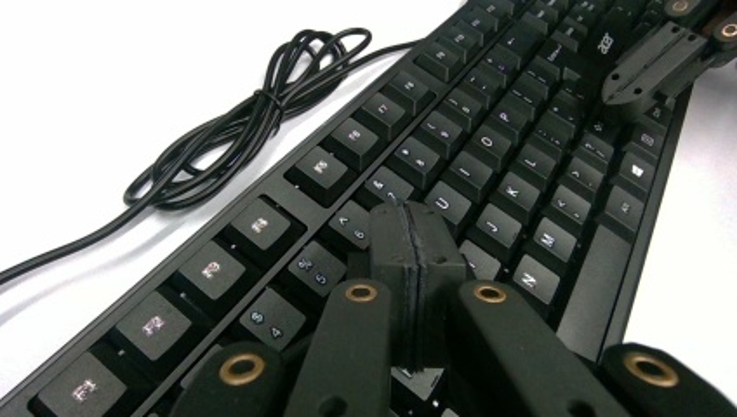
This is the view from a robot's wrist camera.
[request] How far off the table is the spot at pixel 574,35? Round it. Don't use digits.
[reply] two centimetres
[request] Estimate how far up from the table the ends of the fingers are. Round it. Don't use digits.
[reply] three centimetres
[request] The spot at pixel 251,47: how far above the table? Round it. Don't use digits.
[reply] zero centimetres
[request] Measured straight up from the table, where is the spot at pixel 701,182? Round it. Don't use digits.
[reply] zero centimetres
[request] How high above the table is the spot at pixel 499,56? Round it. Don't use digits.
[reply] two centimetres
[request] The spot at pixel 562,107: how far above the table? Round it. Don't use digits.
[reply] two centimetres
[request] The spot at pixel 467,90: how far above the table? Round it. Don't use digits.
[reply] two centimetres
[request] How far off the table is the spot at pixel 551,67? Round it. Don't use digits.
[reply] two centimetres
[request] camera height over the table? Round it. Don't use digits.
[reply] thirteen centimetres
